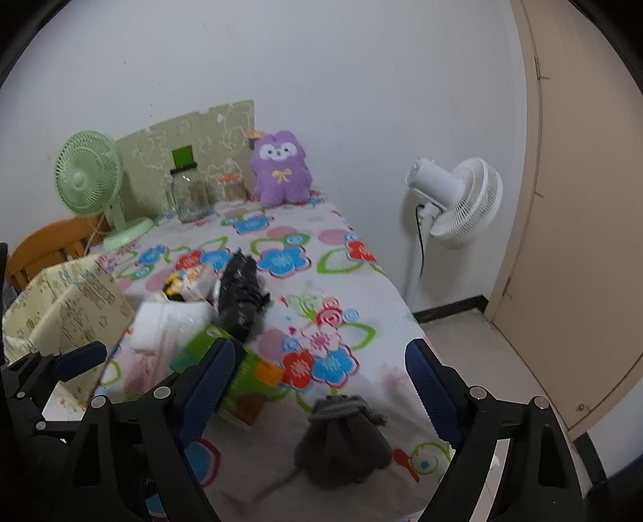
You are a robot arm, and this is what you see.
Measured in 3D, the distance from the counter located at (362, 281) to the grey pouch located at (342, 438) is 200 millimetres.
The spot at (473, 257) lies at roughly 969 millimetres from the camera.
Measured from the camera, the grey pouch located at (342, 438) is 113 millimetres away.
In this photo, of the counter located at (362, 281) and the spot at (326, 419), the more distant one is the counter located at (362, 281).
From the viewpoint of this photo, the spot at (125, 149) is 490 millimetres away.
Of the two, the spot at (305, 130) and the spot at (405, 220), the one nearest the camera is the spot at (305, 130).
